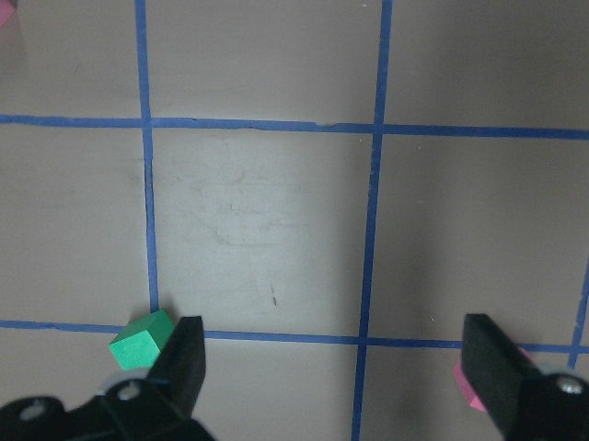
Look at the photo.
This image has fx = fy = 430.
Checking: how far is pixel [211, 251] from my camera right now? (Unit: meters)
0.467
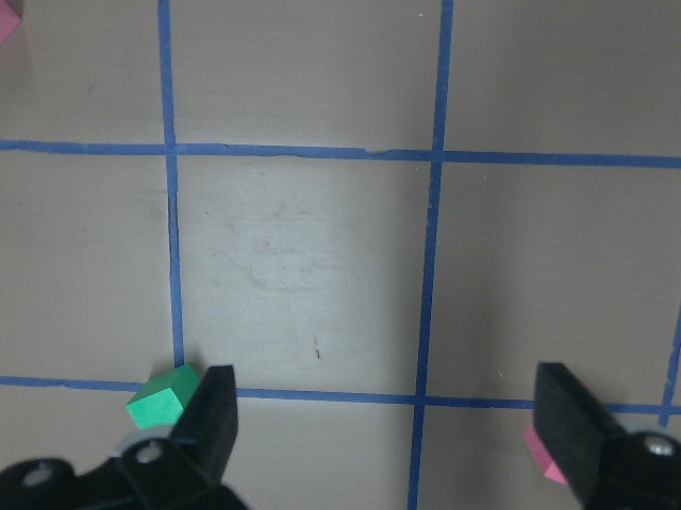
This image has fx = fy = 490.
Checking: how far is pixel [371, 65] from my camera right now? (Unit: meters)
0.431
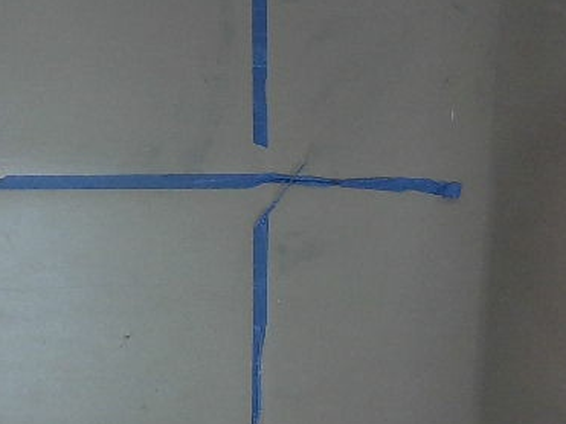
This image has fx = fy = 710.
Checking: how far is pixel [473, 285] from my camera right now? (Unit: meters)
0.502
